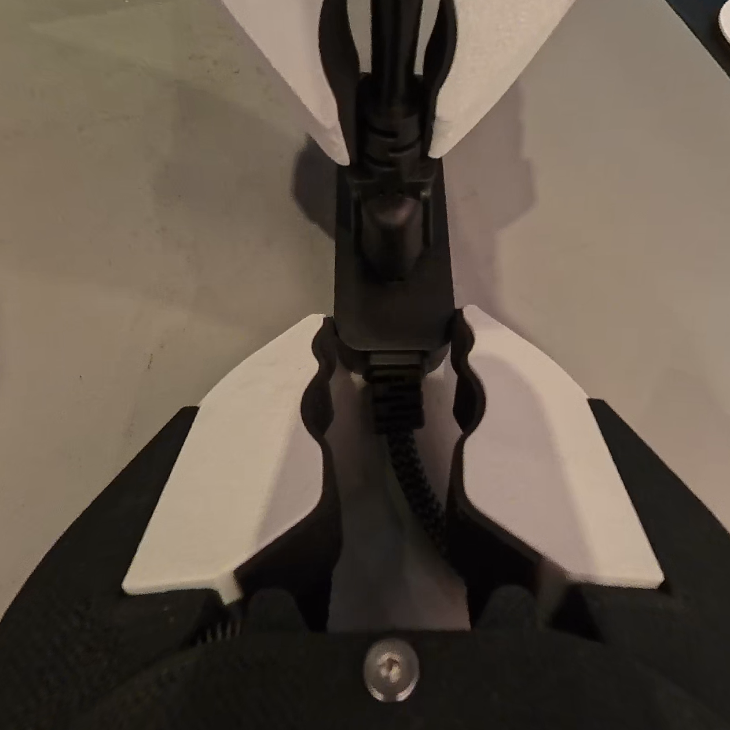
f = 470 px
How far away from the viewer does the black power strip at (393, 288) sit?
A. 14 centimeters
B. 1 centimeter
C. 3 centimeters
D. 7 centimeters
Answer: A
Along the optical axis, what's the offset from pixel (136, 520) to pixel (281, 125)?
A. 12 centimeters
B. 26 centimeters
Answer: A
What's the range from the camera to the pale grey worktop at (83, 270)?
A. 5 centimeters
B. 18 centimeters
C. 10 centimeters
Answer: B
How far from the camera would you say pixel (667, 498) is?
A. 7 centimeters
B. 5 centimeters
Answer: A
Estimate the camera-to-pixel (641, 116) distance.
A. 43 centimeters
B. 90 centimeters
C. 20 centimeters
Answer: C
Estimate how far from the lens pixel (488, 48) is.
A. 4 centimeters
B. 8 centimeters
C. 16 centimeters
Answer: B
